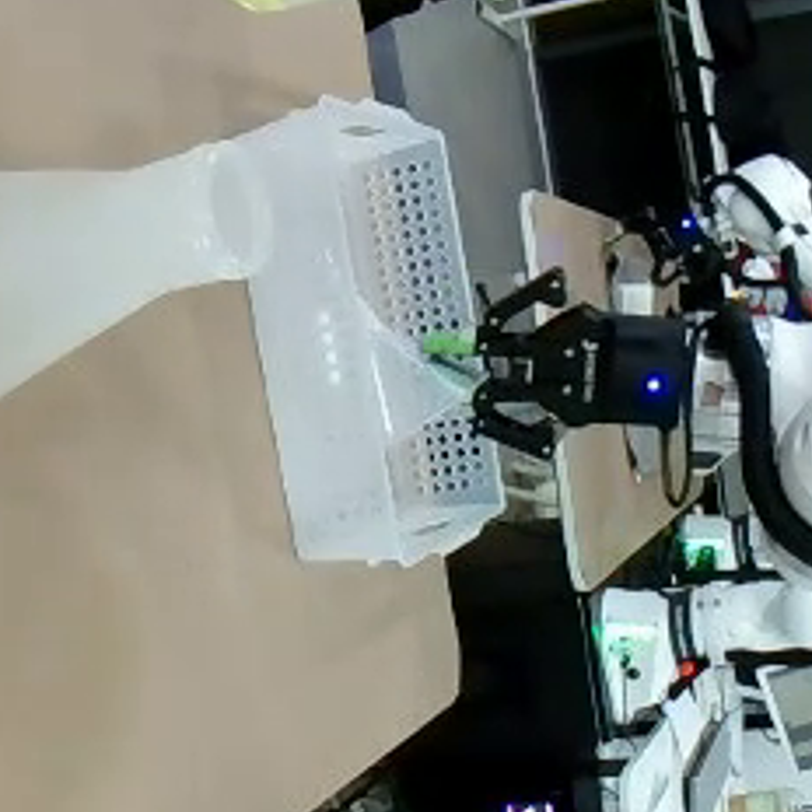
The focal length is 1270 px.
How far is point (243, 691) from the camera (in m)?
0.70
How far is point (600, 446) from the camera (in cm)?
199.0
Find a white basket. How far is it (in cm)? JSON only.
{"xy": [351, 502], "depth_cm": 76.1}
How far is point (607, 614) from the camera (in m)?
1.94
